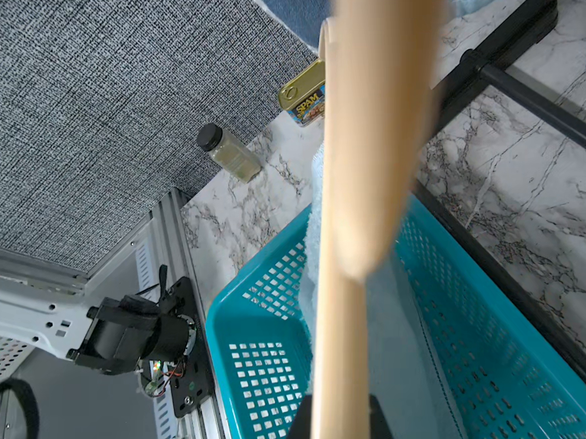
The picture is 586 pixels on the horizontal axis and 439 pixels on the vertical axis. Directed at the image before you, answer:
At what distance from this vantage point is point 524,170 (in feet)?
1.137

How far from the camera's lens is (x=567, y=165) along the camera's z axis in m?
0.321

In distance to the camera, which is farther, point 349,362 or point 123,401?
point 123,401

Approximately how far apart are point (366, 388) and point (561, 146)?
1.291 feet

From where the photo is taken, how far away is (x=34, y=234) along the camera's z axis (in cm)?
71.8

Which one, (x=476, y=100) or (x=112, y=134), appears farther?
(x=112, y=134)

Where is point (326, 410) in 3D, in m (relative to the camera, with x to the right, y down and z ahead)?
(0.008, 0.041, 0.076)

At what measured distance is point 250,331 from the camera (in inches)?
16.13

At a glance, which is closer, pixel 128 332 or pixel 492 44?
pixel 492 44

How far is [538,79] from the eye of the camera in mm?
376

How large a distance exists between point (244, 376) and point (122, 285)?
0.471 metres

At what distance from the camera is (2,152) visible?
61.0 centimetres

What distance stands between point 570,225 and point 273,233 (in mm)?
390

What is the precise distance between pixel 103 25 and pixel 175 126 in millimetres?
175

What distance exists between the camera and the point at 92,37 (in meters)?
0.551

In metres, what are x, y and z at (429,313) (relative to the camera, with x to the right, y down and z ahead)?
(0.153, 0.097, 0.349)

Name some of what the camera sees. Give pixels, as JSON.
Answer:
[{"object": "loose beige hanger", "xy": [371, 119]}]

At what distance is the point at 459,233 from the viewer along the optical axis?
36.4 centimetres
